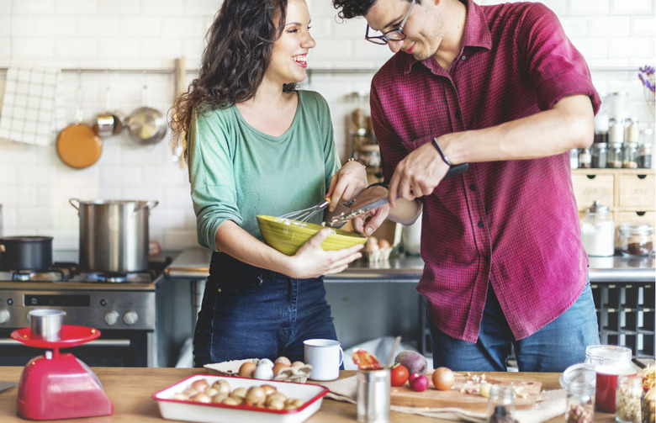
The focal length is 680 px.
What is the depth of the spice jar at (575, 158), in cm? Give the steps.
Endpoints: (574, 148), (574, 169)
Physical size ≈ 11.9 cm
Size in the image = 169 − 148 = 21 px
Distance = focal length × physical size ÷ size in the image = 680 × 11.9 ÷ 21 = 385.3 cm
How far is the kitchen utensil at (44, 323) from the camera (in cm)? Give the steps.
Endpoints: (28, 314), (65, 314)
Physical size ≈ 8.3 cm
Size in the image = 65 − 28 = 37 px
Distance = focal length × physical size ÷ size in the image = 680 × 8.3 ÷ 37 = 152.5 cm
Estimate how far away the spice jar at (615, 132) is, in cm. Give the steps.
Endpoints: (615, 119), (615, 143)
Physical size ≈ 13.6 cm
Size in the image = 143 − 119 = 24 px
Distance = focal length × physical size ÷ size in the image = 680 × 13.6 ÷ 24 = 385.3 cm
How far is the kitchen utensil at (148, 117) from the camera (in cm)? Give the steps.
Endpoints: (141, 88), (167, 133)
Physical size ≈ 30.5 cm
Size in the image = √((167 − 141)² + (133 − 88)²) = 52 px
Distance = focal length × physical size ÷ size in the image = 680 × 30.5 ÷ 52 = 398.8 cm
